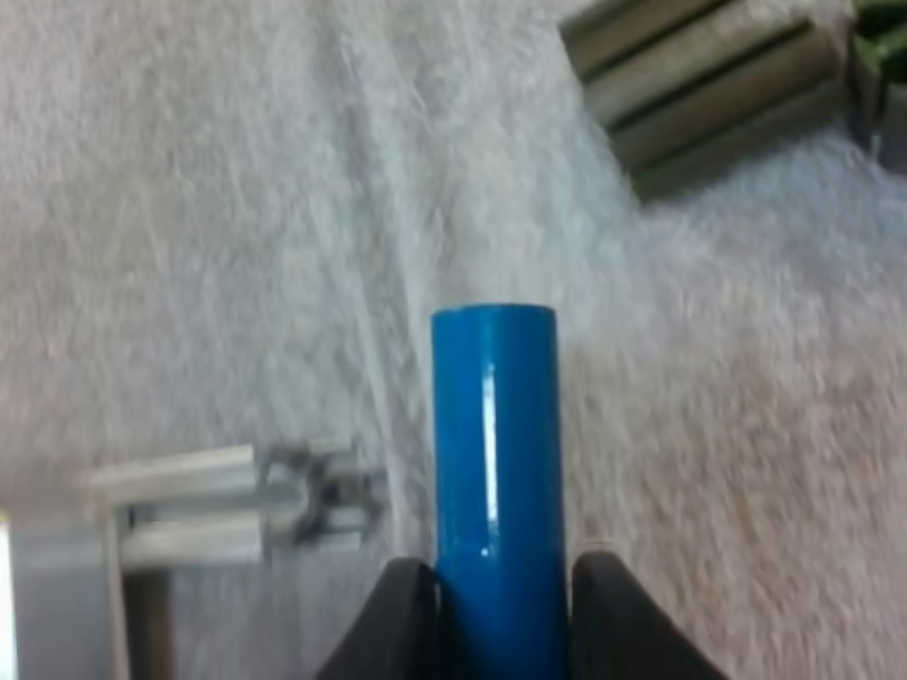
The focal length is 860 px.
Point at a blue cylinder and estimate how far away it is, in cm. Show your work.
Position in the image: (496, 350)
Edges: (437, 495), (560, 490)
Size in the image = √((560 − 437)² + (495 − 490)²) = 123 px
True size ≈ 1.5 cm
Distance = focal length × true size ÷ size in the image = 860 × 1.5 ÷ 123 = 10.5 cm
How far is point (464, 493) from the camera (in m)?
0.10
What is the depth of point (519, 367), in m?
0.10
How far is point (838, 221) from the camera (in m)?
0.17
